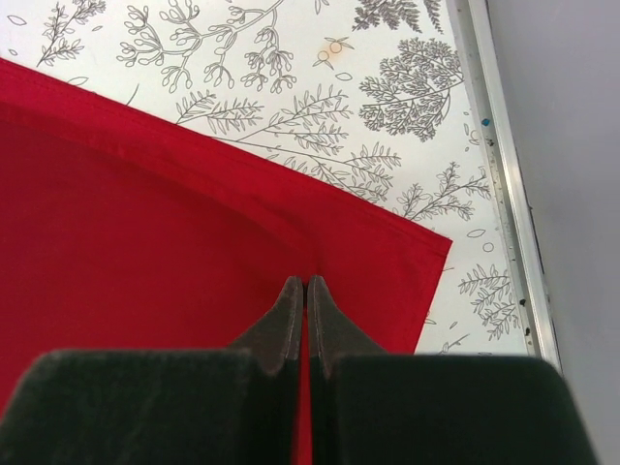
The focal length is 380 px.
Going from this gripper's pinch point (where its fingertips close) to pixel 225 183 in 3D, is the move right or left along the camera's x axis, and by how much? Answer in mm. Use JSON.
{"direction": "left", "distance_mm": 47}

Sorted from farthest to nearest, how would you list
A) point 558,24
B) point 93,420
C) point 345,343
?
1. point 558,24
2. point 345,343
3. point 93,420

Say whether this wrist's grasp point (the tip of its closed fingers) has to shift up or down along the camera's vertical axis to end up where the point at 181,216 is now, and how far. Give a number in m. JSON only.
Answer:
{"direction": "up", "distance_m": 0.030}

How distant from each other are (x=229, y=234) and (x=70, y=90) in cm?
11.9

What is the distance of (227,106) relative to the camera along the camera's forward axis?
216 millimetres

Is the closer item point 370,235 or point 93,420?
point 93,420

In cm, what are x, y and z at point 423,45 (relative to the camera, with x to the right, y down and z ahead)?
(6.7, -11.3, 22.3)

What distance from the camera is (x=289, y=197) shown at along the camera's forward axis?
217 millimetres

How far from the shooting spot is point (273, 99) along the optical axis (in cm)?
21.7

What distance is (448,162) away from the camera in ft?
0.739

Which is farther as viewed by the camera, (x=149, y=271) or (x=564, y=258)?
(x=564, y=258)

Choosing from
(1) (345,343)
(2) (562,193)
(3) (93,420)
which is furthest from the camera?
(2) (562,193)

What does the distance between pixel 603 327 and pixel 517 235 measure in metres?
0.071

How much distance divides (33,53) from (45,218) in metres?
0.091

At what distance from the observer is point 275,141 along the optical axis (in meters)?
0.218

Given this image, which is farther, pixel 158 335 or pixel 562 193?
pixel 562 193

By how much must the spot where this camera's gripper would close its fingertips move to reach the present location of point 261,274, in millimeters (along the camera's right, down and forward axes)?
(-26, 2, 64)

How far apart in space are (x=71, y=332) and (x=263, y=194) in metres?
0.130

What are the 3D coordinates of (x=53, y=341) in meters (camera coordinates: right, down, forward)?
(-0.141, 0.057, 0.206)

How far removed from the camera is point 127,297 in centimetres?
20.9

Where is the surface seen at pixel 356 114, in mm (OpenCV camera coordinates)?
(27, -71, 221)

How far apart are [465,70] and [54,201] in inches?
9.72

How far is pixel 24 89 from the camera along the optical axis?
0.206 m

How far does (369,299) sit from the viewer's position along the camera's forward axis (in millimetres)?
221

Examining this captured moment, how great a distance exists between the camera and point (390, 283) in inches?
8.75

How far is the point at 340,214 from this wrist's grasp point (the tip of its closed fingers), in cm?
8.0

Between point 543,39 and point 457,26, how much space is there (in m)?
0.049
